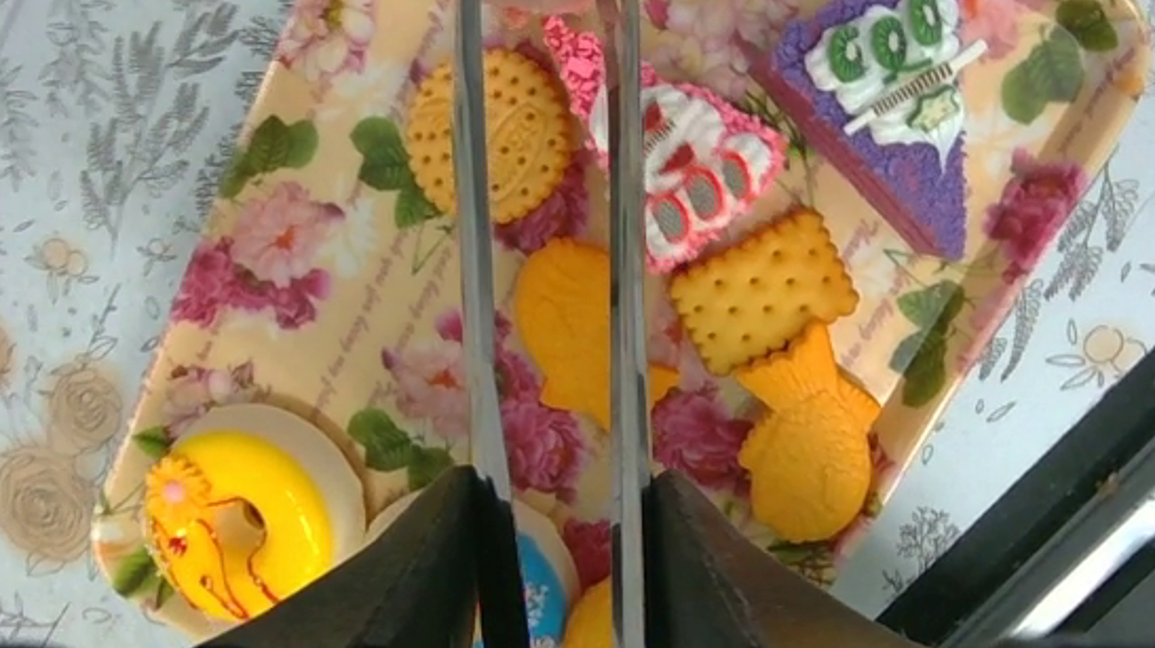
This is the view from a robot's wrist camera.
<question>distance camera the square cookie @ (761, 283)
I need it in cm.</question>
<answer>About 25.5 cm.</answer>
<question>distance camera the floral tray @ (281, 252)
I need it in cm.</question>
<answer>About 28.3 cm.</answer>
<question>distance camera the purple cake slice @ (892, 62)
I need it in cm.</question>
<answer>About 21.3 cm.</answer>
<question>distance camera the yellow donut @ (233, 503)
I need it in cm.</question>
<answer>About 27.3 cm.</answer>
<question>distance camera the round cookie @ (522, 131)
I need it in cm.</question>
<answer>About 25.4 cm.</answer>
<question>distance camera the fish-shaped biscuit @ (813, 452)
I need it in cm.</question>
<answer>About 25.3 cm.</answer>
